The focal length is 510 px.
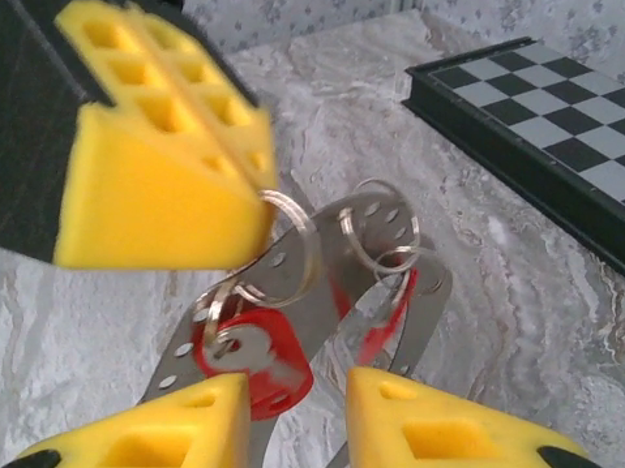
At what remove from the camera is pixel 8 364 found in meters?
0.34

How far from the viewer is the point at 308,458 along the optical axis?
0.978 ft

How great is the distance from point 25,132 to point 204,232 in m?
0.04

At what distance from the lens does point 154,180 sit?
91 mm

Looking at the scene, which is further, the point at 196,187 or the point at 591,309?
the point at 591,309

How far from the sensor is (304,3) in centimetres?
75.2

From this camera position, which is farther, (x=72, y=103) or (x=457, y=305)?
(x=457, y=305)

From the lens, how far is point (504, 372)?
13.29 inches

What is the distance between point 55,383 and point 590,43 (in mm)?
655

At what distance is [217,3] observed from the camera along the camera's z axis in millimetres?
683

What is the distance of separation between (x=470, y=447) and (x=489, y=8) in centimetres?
76.0

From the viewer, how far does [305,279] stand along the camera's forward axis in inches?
4.43

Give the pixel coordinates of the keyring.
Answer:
[292, 244]

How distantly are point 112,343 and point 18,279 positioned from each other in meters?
0.11

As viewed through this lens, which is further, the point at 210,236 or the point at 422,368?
the point at 422,368

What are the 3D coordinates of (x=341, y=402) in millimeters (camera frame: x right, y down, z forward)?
(17, 104, 323)

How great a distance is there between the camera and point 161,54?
0.358ft

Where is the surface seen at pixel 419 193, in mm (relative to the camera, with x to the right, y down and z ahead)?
(96, -37, 464)
